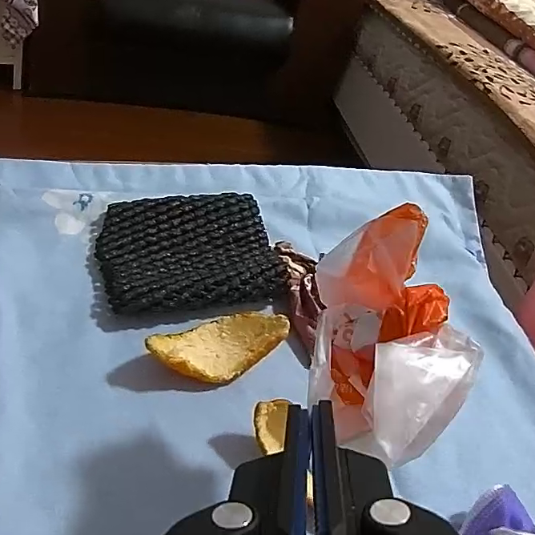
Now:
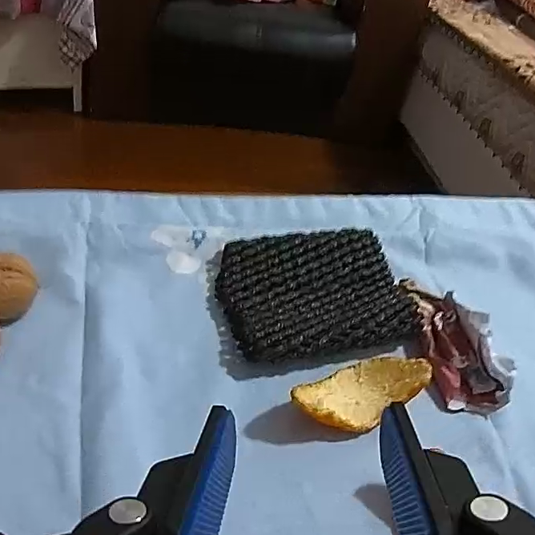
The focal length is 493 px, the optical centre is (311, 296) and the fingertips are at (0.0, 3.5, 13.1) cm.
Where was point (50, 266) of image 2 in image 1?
out of view
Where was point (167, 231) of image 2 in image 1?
[57, 195]
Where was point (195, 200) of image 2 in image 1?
[92, 166]
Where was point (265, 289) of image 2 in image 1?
[139, 248]
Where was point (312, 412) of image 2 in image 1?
[166, 360]
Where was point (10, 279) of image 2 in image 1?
out of view
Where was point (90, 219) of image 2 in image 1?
out of view
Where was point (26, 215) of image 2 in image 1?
out of view
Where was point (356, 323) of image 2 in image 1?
[221, 280]
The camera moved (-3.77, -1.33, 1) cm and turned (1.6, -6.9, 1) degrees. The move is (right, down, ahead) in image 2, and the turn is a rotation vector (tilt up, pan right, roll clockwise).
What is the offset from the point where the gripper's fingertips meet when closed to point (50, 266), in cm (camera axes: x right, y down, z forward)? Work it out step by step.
Same point in image 1: out of view, so can't triangulate
Depth by eye ≈ 23.5 cm
Right of the camera ≈ -13.9 cm
Down from the camera ≈ -1.6 cm
From the fingertips = (right, down, depth) - fingertips = (-13.9, -1.6, 23.5) - (0.0, 3.5, 13.1) = (-13.9, -5.1, 10.4) cm
Between the fingers? no
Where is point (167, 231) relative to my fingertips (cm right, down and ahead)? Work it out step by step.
Same point in image 1: (57, 195)
Lens distortion: too large to triangulate
Depth by eye ≈ 26.6 cm
Right of the camera ≈ -8.0 cm
Down from the camera ≈ -3.6 cm
From the fingertips = (right, down, depth) - fingertips = (-8.0, -3.6, 26.6) - (0.0, 3.5, 13.1) = (-8.0, -7.1, 13.5) cm
Between the fingers? no
